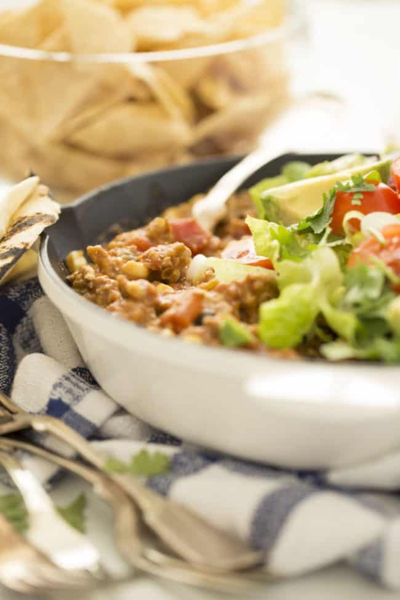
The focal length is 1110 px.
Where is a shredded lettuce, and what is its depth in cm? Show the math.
Location: (306, 301)
Opposite edges: (267, 345), (338, 263)
Span in the image = sqrt((338 - 267)**2 + (345 - 263)**2) = 108 px
Real span ~ 5.2 cm
Distance = focal length * real span / span in the image = 1110 * 5.2 / 108 = 53.4 cm
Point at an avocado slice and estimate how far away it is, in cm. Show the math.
Location: (311, 192)
Opposite edges: (266, 210), (390, 161)
Span in the image = sqrt((390 - 266)**2 + (210 - 161)**2) = 133 px
Real span ~ 7.7 cm
Distance = focal length * real span / span in the image = 1110 * 7.7 / 133 = 64.3 cm
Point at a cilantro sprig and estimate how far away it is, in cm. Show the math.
Location: (330, 199)
Opposite edges: (298, 232), (375, 172)
Span in the image = sqrt((375 - 298)**2 + (232 - 172)**2) = 98 px
Real span ~ 5.2 cm
Distance = focal length * real span / span in the image = 1110 * 5.2 / 98 = 58.9 cm
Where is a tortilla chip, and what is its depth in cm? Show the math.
Location: (132, 132)
Opposite edges: (68, 138), (187, 127)
Span in the image = sqrt((187 - 68)**2 + (138 - 127)**2) = 120 px
Real span ~ 8.9 cm
Distance = focal length * real span / span in the image = 1110 * 8.9 / 120 = 82.3 cm
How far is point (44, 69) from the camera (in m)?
0.811
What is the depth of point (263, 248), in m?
0.587
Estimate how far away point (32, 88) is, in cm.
81.8
